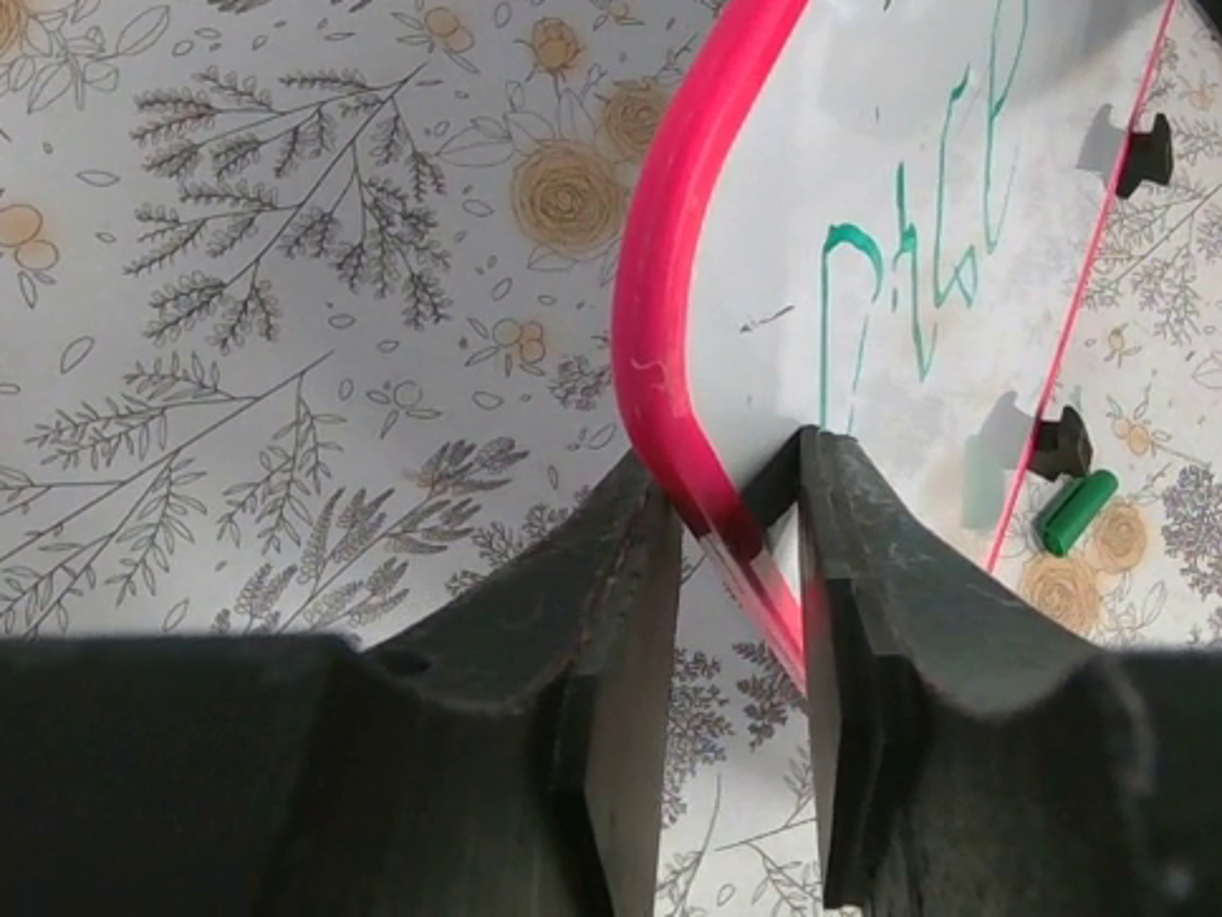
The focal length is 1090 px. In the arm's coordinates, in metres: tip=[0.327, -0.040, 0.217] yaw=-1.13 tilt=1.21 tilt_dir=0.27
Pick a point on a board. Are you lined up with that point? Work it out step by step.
Board: pixel (766, 309)
Going straight down, the gripper lands at: (751, 459)
Gap right in the image: about -0.008 m
Gap up in the image: about 0.015 m
Image right, in the arm's axes = (cos(yaw), sin(yaw)) = (cos(-1.13), sin(-1.13)) = (0.427, -0.904)
Image up, in the arm's axes = (-sin(yaw), cos(yaw)) = (0.904, 0.427)
Move = gap right * image right + gap up * image up = -0.008 * (0.427, -0.904) + 0.015 * (0.904, 0.427) = (0.010, 0.014) m
Target = tip + move = (0.327, -0.040) + (0.010, 0.014) = (0.337, -0.026) m
Length of the move = sqrt(0.010^2 + 0.014^2) = 0.017 m
Lined up (within 0.02 m)? 0.017 < 0.02, so yes
